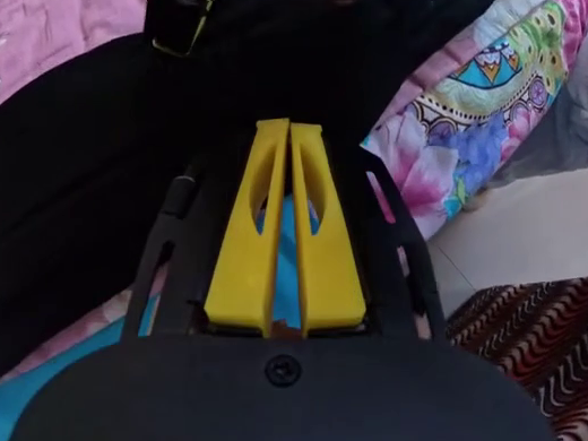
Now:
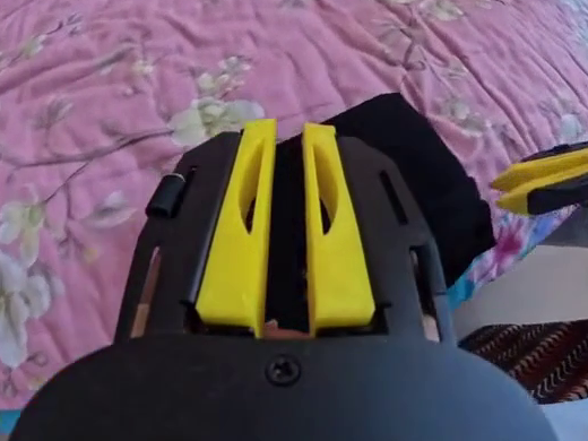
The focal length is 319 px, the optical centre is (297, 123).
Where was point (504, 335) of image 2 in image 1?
[498, 305]
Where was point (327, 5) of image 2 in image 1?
out of view
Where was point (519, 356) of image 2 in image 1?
[512, 339]
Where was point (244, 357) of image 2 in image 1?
on the gripper
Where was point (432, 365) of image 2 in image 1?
on the gripper
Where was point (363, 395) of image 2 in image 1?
on the gripper
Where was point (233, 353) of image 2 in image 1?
on the gripper
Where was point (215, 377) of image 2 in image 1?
on the gripper
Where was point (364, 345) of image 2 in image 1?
on the gripper
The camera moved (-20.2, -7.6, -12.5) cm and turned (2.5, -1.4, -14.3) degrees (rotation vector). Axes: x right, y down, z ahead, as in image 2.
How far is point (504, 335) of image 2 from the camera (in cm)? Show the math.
Match in image 1: (498, 305)
Lens distortion: too large to triangulate
Depth by eye ≈ 52.5 cm
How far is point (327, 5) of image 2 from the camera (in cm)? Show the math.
Match in image 1: out of view, so can't triangulate
Depth by eye ≈ 46.4 cm
